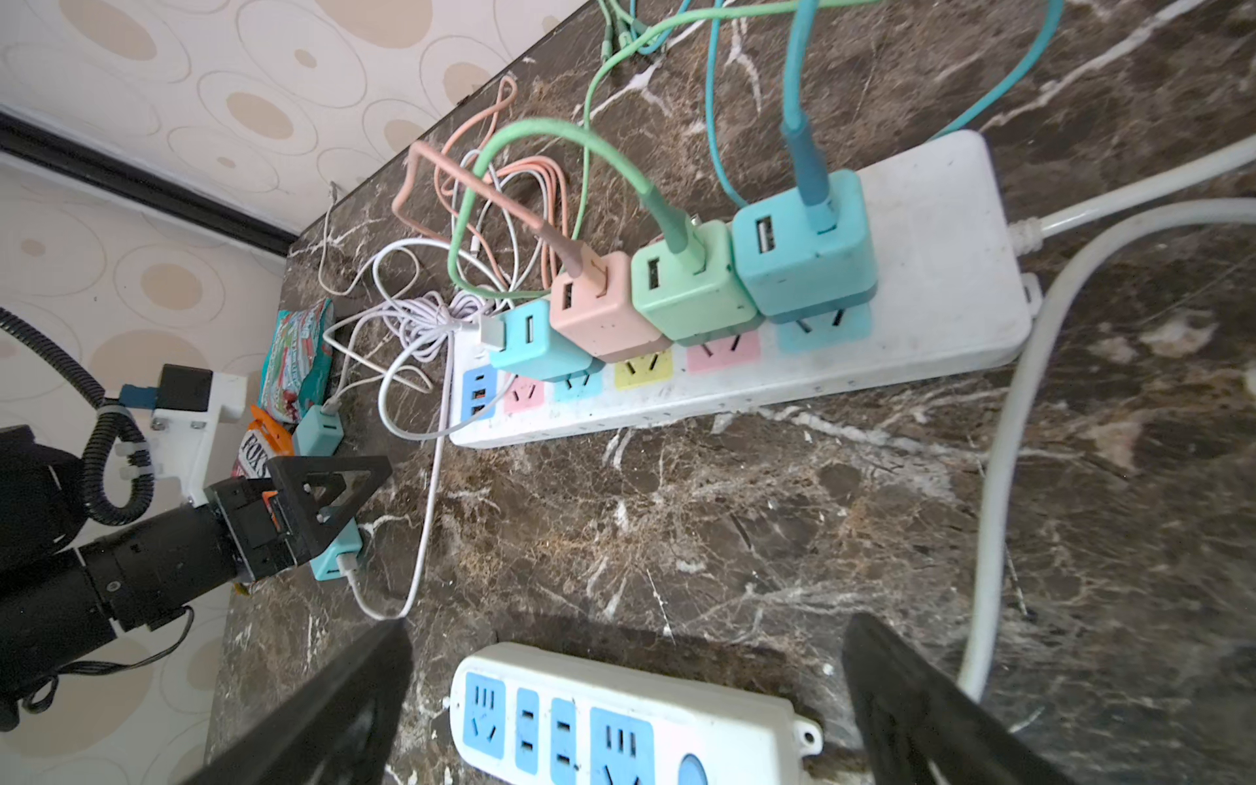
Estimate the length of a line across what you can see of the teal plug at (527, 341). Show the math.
Real span ≈ 4.2 cm
Edge pixels: (503, 313), (561, 380)
Span in pixels = √((561 - 503)² + (380 - 313)²) = 89 px
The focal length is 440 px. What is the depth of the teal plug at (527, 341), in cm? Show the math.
Distance from the camera = focal length × real span / span in pixels = 440 × 4.2 / 89 = 20.8 cm
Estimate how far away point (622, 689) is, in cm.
19.7
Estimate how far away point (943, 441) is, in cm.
16.9
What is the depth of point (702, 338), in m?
0.193
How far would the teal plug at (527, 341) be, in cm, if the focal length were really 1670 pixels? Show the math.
Distance from the camera = focal length × real span / span in pixels = 1670 × 4.2 / 89 = 78.8 cm
